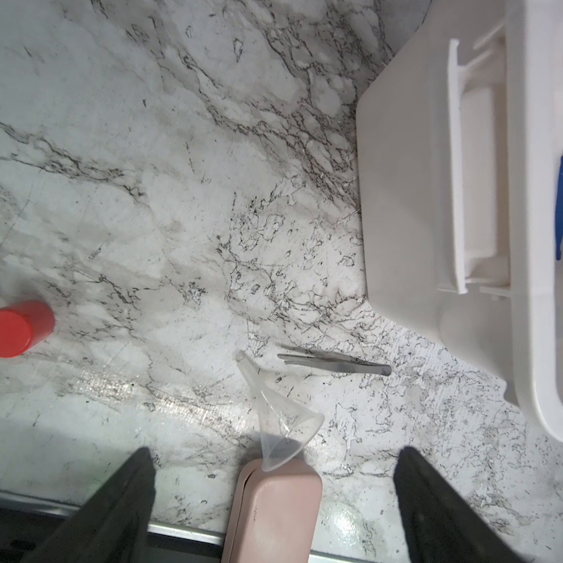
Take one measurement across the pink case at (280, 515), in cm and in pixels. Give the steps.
Physical span ≈ 7.3 cm
Edges: (232, 505), (315, 522)
Span in pixels = √((315 − 232)² + (522 − 505)²) = 85 px
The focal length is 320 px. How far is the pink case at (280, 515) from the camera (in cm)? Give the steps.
Distance from the camera = focal length × physical span ÷ span in pixels = 320 × 7.3 ÷ 85 = 27.5 cm
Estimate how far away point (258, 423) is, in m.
0.283
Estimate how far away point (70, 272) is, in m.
0.236
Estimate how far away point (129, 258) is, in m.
0.246
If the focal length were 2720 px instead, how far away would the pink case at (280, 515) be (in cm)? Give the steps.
Distance from the camera = focal length × physical span ÷ span in pixels = 2720 × 7.3 ÷ 85 = 233.6 cm
